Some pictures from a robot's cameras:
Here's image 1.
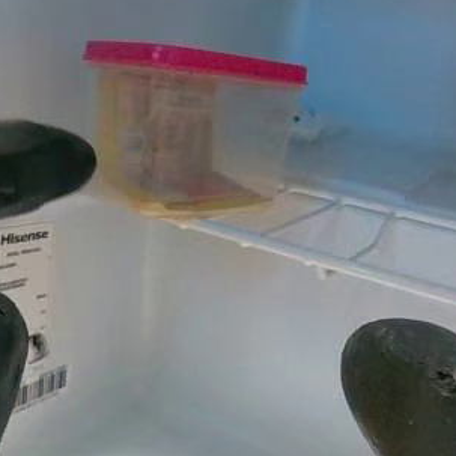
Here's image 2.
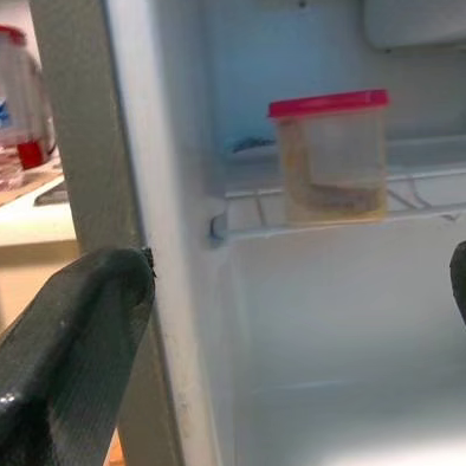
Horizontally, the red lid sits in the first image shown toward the left.
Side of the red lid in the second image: right.
